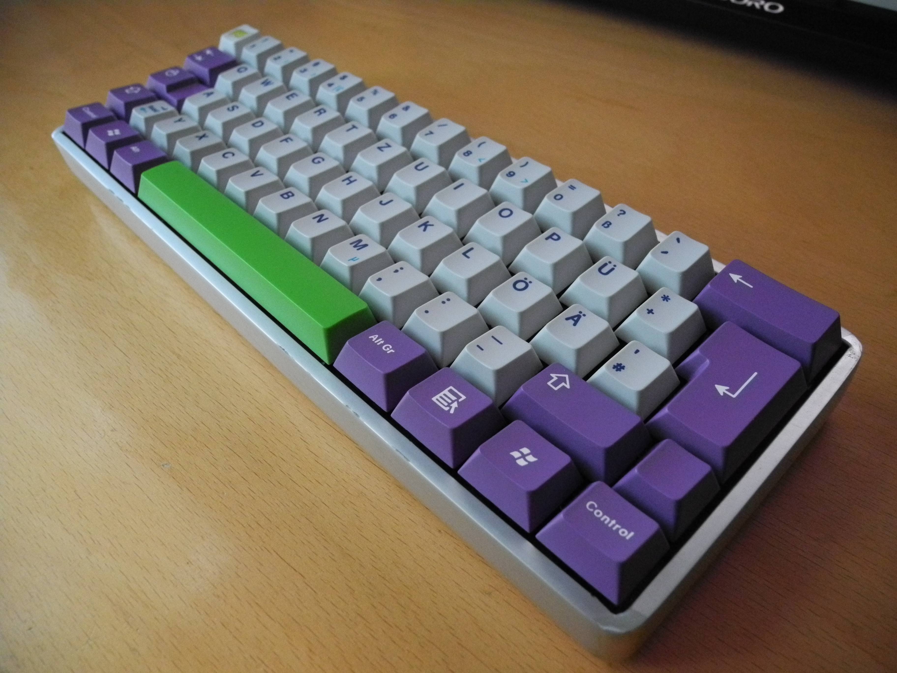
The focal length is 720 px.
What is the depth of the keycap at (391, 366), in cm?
18.8
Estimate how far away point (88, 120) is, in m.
0.287
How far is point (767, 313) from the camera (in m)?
0.180
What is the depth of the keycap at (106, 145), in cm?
27.9
